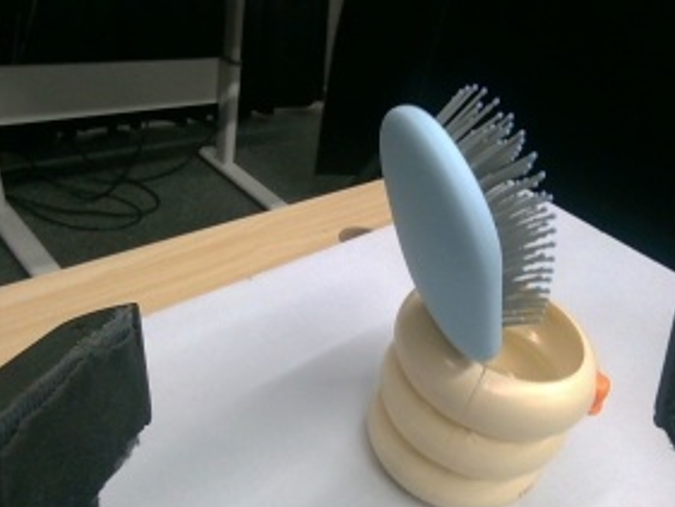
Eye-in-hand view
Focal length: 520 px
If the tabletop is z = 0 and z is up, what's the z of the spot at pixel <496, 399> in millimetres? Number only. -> 91
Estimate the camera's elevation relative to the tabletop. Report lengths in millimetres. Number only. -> 248
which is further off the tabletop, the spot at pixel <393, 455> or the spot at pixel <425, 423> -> spot at pixel <425, 423>
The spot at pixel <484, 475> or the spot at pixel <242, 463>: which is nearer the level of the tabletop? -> spot at pixel <242, 463>
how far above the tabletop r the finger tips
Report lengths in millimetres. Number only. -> 178
